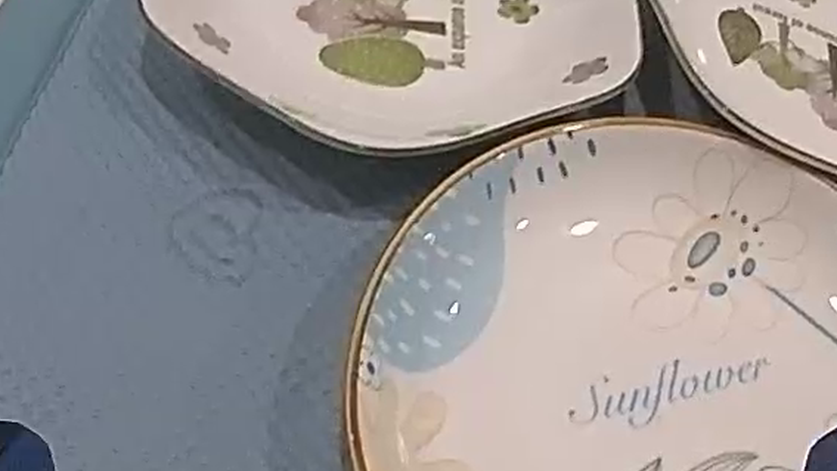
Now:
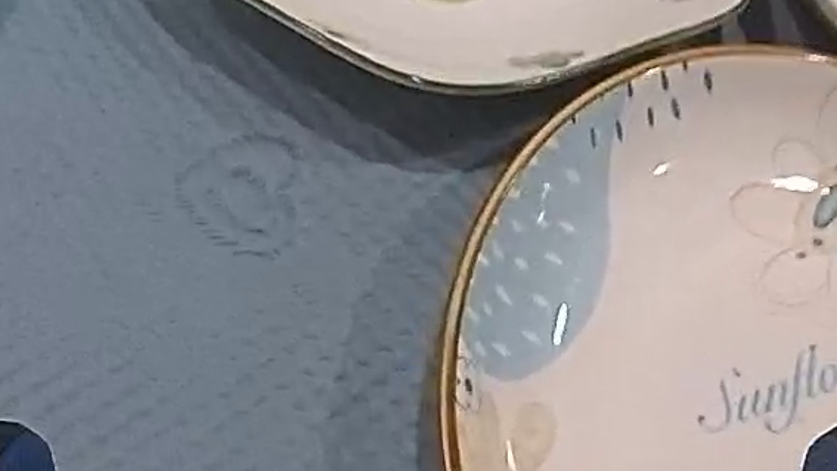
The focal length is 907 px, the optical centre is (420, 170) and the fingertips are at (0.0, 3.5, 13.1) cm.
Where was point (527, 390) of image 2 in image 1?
[424, 382]
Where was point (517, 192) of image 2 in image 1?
[420, 230]
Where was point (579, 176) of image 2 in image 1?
[476, 220]
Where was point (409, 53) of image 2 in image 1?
[353, 126]
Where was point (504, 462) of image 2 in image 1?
[397, 433]
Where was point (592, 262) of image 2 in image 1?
[487, 287]
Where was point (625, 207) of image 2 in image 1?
[517, 246]
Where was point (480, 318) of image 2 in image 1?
[385, 322]
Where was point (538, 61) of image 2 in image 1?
[450, 131]
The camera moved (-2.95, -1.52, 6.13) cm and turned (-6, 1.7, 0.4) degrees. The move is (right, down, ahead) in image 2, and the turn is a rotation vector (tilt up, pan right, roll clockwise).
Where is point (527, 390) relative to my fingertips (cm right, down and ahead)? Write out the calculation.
Same point in image 1: (424, 382)
Lens distortion: small
Corrected for the turn = (424, 382) rotated by (6, -1.7, -0.4) degrees = (398, 284)
Shift in x = 398 − 527 = -129 px
Pixels from centre = 398 − 420 = -22 px
Depth = (focal length × move right − pixels from centre × move ahead) / shift = (907 × (-2.95) − (-22) × 6.13) / (-129) = (-2675.65 − (-134.86)) / (-129) = -2540.79 / (-129) = 19.7 cm
Right of the camera = (x − centre x) × depth / focal length = (527 − 420) × 19.7 / 907 = 2.3 cm
Down from the camera = (y − centre y) × depth / focal length = (390 − 170) × 19.7 / 907 = 4.8 cm
Offset = (right, down, depth) − fingertips = (2.3, 4.8, 19.7) − (0.0, 3.5, 13.1) = (2.3, 1.3, 6.6) cm
Between the fingers? no
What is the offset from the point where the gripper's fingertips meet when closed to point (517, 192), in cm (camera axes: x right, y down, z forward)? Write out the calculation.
Same point in image 1: (420, 230)
Lens distortion: small
Corrected for the turn = (420, 230) rotated by (6, -1.7, -0.4) degrees = (393, 135)
Shift in x = 393 − 517 = -124 px
Pixels from centre = 393 − 420 = -27 px
Depth = (focal length × move right − pixels from centre × move ahead) / shift = (907 × (-2.95) − (-27) × 6.13) / (-124) = (-2675.65 − (-165.51)) / (-124) = -2510.14 / (-124) = 20.2 cm
Right of the camera = (x − centre x) × depth / focal length = (517 − 420) × 20.2 / 907 = 2.2 cm
Down from the camera = (y − centre y) × depth / focal length = (192 − 170) × 20.2 / 907 = 0.5 cm
Offset = (right, down, depth) − fingertips = (2.2, 0.5, 20.2) − (0.0, 3.5, 13.1) = (2.2, -3.0, 7.1) cm
Between the fingers? no
